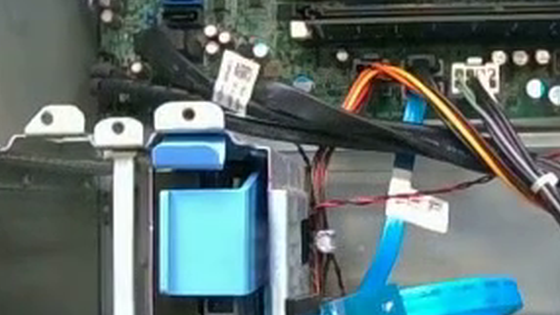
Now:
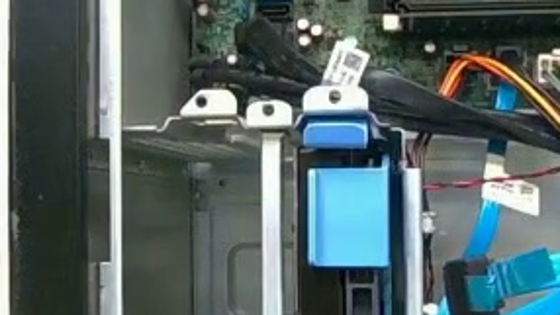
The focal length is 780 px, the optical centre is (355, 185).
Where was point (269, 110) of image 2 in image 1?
[118, 128]
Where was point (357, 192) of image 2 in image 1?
[213, 216]
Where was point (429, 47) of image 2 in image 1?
[342, 56]
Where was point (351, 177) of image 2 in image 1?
[207, 199]
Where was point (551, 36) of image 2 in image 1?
[469, 43]
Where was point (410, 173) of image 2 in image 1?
[275, 195]
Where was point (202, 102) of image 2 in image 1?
[48, 119]
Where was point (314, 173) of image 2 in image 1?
[167, 195]
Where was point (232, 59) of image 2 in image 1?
[136, 68]
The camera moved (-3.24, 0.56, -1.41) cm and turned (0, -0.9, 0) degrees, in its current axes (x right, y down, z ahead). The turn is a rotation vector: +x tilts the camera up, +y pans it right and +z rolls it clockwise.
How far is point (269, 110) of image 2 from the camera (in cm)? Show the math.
In image 1: (118, 128)
Lens distortion: small
With the camera's turn undone = (118, 128) rotated by (0, 0.9, 0) degrees = (131, 128)
Shift in x = 131 − 269 = -138 px
Pixels from centre = 131 − 355 = -224 px
Depth = (focal length × move right − pixels from centre × move ahead) / shift = (780 × (-3.24) − (-224) × (-1.41)) / (-138) = (-2527.2 − 315.84) / (-138) = -2843.04 / (-138) = 20.6 cm
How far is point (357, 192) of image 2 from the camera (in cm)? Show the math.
In image 1: (213, 216)
Lens distortion: small
With the camera's turn undone = (213, 216) rotated by (0, 0.9, 0) degrees = (226, 216)
Shift in x = 226 − 357 = -131 px
Pixels from centre = 226 − 355 = -129 px
Depth = (focal length × move right − pixels from centre × move ahead) / shift = (780 × (-3.24) − (-129) × (-1.41)) / (-131) = (-2527.2 − 181.89) / (-131) = -2709.09 / (-131) = 20.7 cm
